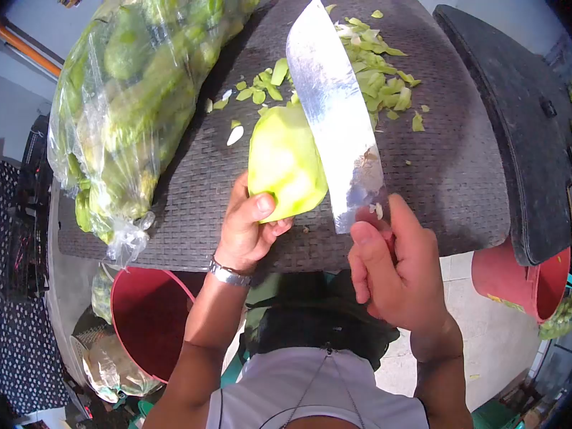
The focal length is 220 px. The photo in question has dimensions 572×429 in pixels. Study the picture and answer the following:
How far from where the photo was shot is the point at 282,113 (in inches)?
6.28

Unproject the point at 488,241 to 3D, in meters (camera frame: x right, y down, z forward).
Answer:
(0.369, 0.049, 0.272)

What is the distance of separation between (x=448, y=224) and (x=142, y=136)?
0.475 m

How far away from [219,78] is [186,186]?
22.9 centimetres

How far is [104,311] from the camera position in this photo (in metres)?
0.850

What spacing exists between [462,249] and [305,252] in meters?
0.274

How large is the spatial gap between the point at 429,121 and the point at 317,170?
29.7 cm

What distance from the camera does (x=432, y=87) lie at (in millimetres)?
307

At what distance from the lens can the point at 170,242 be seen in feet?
1.161

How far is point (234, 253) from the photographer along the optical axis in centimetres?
25.2

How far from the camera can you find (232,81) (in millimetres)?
371

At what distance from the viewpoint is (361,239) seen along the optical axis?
0.161m

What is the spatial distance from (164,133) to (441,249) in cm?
47.5

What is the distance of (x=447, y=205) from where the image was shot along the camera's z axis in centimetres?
29.2

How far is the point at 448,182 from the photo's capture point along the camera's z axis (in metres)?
0.295

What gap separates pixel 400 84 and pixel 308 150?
0.314 metres

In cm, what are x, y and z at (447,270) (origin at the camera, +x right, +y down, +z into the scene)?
(83.5, 29.0, 88.5)

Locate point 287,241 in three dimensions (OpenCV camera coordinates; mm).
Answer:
(2, 41, 328)
